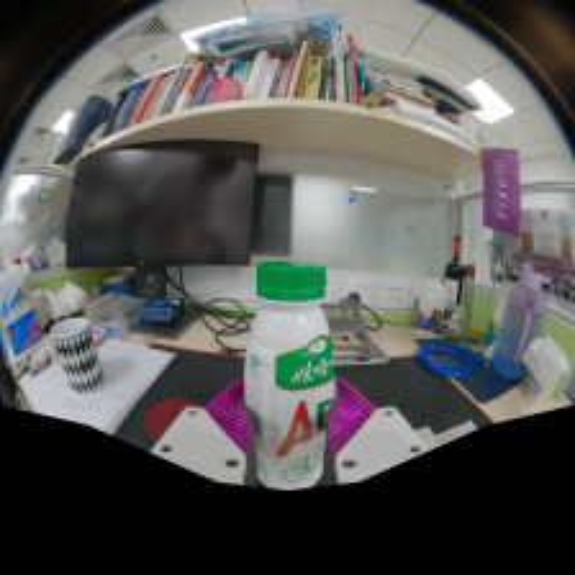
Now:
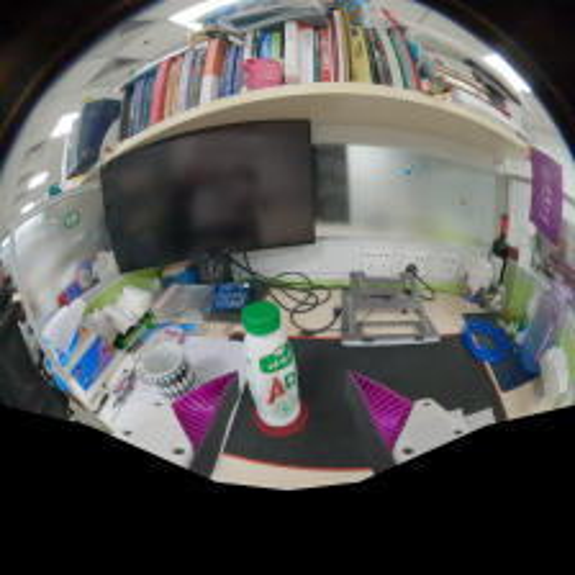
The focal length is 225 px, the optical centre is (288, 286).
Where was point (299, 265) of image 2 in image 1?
[233, 291]
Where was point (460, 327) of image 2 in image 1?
[413, 350]
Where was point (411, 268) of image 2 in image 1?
[354, 296]
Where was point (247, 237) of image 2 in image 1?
[186, 250]
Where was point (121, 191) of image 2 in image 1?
[88, 185]
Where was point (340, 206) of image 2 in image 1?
[282, 237]
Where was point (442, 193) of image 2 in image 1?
[387, 222]
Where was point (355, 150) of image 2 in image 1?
[301, 179]
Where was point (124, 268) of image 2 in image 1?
[71, 262]
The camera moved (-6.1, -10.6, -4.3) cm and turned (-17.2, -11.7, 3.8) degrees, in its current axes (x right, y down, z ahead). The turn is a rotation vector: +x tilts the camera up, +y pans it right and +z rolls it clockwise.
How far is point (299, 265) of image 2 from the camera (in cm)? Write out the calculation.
In image 1: (233, 291)
Lens distortion: small
Corrected for the turn = (233, 291) rotated by (17.2, 11.7, -3.8) degrees = (277, 225)
Parallax in y = 225 - 265 = -40 px
Pixels from centre = 225 - 286 = -61 px
Depth = (focal length * move down - pixels from centre * move ahead) / parallax = (225 * (-10.6) - (-61) * (-4.3)) / (-40) = (-2385 - 262.3) / (-40) = -2647.3 / (-40) = 66.2 cm
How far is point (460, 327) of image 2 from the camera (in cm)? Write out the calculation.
In image 1: (413, 350)
Lens distortion: too large to triangulate
Estimated depth: about 43.9 cm
